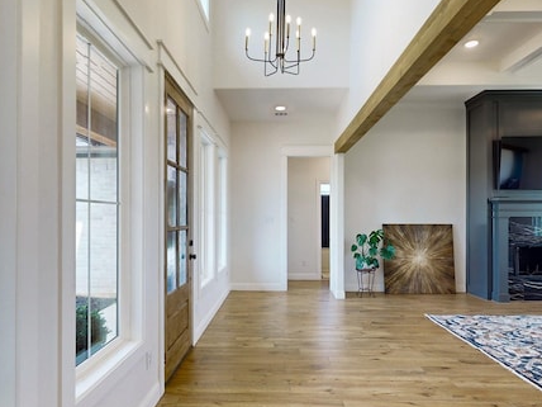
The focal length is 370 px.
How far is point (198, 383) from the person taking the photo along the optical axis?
9.01 ft

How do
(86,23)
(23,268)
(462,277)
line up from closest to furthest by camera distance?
(23,268)
(86,23)
(462,277)

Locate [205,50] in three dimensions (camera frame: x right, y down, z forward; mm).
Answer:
(-770, -1800, 4432)

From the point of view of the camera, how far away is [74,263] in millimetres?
1509

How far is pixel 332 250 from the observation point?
5994 mm

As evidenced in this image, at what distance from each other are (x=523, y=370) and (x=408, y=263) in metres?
3.28

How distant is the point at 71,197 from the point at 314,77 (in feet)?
12.9

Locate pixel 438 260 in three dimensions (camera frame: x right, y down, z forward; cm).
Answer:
(280, 96, 621)

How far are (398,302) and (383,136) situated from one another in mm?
2790

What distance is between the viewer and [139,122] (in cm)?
229

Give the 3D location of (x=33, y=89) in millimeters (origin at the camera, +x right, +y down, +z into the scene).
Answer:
(-797, -381, 1255)

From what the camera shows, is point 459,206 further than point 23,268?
Yes

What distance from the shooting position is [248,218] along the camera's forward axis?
6395mm

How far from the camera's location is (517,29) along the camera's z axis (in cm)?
410

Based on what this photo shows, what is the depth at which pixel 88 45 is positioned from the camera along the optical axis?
6.30ft

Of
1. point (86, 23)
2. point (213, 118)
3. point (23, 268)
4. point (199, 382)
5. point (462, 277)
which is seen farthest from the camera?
point (462, 277)

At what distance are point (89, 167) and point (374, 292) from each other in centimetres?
536

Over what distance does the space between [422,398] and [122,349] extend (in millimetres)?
2010

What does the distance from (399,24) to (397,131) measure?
3867mm

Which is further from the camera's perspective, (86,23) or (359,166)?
(359,166)

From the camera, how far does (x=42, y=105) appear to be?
1322 mm

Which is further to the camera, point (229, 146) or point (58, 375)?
point (229, 146)

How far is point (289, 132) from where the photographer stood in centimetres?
639
